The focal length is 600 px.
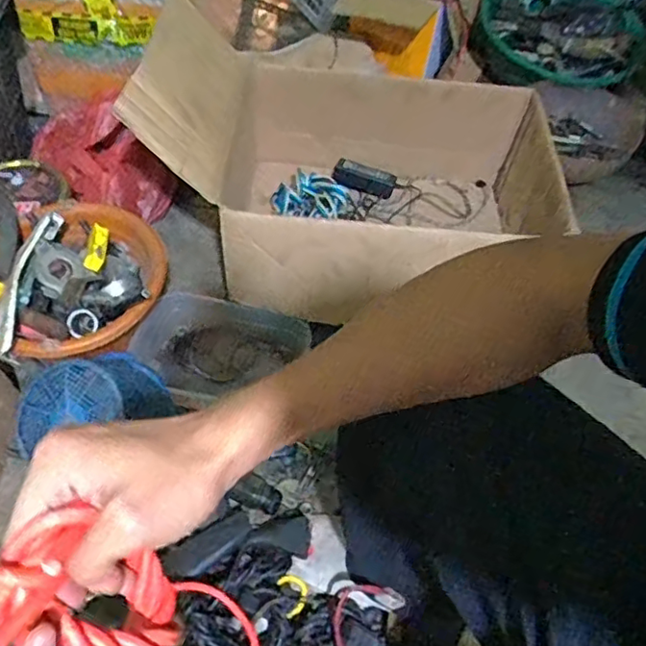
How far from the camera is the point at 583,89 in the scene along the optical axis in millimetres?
1203

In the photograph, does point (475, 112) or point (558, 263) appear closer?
point (558, 263)

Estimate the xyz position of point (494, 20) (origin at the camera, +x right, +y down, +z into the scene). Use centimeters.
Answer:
(37.1, -65.6, 130.8)

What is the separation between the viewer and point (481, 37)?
128.5 cm

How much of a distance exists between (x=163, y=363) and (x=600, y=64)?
1.04 metres

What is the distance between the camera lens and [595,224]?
3.763 feet

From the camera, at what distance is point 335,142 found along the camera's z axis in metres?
1.10

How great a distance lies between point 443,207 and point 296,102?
32.2cm

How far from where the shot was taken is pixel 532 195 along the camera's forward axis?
1.01m

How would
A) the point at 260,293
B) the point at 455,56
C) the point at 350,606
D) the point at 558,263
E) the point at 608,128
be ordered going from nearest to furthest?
1. the point at 558,263
2. the point at 350,606
3. the point at 260,293
4. the point at 608,128
5. the point at 455,56

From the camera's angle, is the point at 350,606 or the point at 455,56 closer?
the point at 350,606

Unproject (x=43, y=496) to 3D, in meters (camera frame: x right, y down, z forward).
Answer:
(-0.125, 0.078, 0.266)

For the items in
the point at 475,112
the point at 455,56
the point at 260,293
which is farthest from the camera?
the point at 455,56

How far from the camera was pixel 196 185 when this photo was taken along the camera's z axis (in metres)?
0.79

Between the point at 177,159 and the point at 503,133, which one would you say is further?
the point at 503,133

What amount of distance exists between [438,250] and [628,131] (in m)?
0.59

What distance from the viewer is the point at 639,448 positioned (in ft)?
1.48

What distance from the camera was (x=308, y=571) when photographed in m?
0.72

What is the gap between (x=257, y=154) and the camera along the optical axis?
3.698 ft

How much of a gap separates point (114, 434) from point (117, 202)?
0.77m

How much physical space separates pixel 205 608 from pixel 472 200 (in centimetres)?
82.5

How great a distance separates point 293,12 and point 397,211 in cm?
72.6

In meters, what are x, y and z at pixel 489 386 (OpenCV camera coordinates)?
(0.100, 0.038, 0.366)
